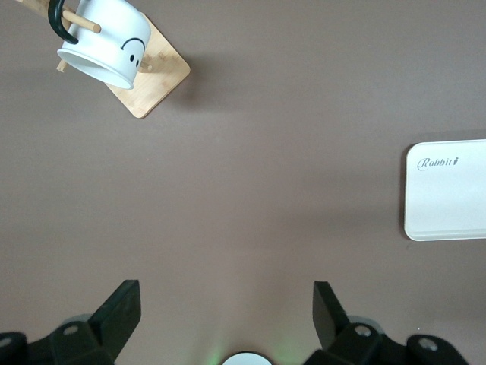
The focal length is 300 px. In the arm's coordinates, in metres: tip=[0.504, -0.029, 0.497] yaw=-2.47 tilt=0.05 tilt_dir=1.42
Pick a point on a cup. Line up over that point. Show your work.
Cup: at (108, 55)
Going straight down, the gripper lands at: (249, 186)
Error right in the image ≈ -0.158 m
Error up in the image ≈ 0.196 m
Image right, in the arm's axes = (cos(yaw), sin(yaw)) = (cos(-2.47), sin(-2.47)) = (-0.783, -0.622)
Image up, in the arm's axes = (-sin(yaw), cos(yaw)) = (0.622, -0.783)
Move = error right × image right + error up × image up = -0.158 × (-0.783, -0.622) + 0.196 × (0.622, -0.783) = (0.246, -0.055) m
Goal = tip + move = (0.504, -0.029) + (0.246, -0.055) = (0.750, -0.084) m
Length of the move = √(0.246² + (-0.055)²) = 0.252 m
Lined up to begin with (within 0.02 m)? 0.252 ≥ 0.02, so no
